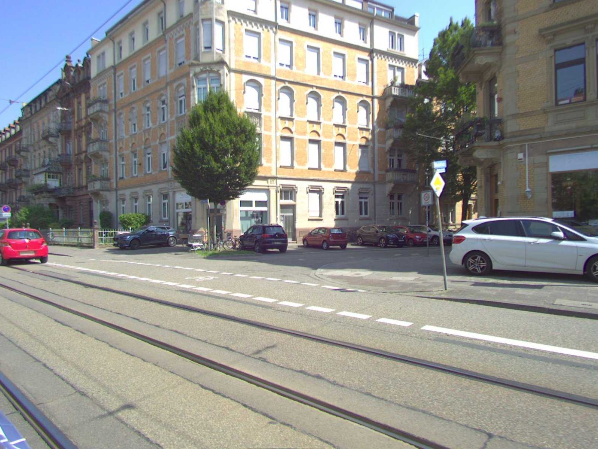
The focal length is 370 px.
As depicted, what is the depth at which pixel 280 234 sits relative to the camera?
21393mm

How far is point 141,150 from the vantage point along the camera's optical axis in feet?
106

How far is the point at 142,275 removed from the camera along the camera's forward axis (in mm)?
11443

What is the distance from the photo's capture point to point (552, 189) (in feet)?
45.1

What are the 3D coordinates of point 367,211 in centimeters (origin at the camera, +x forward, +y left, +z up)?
(3374, -614, 111)

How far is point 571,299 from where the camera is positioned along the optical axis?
7.23 meters

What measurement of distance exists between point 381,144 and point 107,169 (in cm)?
2676

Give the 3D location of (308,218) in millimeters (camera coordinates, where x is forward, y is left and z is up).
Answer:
(30347, -732, 452)

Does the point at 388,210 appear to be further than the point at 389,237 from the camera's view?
Yes

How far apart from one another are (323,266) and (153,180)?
72.7 feet

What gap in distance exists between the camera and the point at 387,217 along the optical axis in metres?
34.3

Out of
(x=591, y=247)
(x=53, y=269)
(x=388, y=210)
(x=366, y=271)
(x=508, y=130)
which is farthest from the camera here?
(x=388, y=210)

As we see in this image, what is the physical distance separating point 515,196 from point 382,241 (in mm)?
12781

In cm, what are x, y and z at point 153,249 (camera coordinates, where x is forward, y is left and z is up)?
(2478, 985, -161)

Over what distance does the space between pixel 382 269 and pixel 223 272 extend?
5311 mm

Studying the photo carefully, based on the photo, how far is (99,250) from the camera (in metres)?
24.0

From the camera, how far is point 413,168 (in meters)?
36.0

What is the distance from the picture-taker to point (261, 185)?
28205 mm

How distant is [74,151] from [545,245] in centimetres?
4654

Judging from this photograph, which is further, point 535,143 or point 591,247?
point 535,143

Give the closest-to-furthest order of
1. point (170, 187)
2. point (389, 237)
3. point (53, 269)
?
point (53, 269) < point (389, 237) < point (170, 187)

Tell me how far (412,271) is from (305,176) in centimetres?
1939

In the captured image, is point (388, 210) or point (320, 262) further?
point (388, 210)
